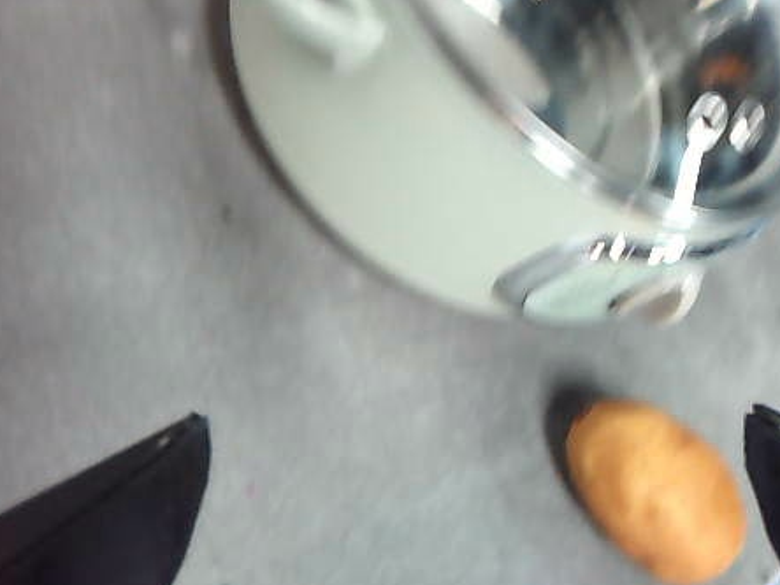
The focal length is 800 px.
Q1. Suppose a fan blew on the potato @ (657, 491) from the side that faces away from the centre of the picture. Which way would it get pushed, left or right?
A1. left

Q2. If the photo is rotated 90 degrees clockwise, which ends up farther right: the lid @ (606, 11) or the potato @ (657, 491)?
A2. the lid

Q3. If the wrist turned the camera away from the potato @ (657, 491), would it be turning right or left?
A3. left

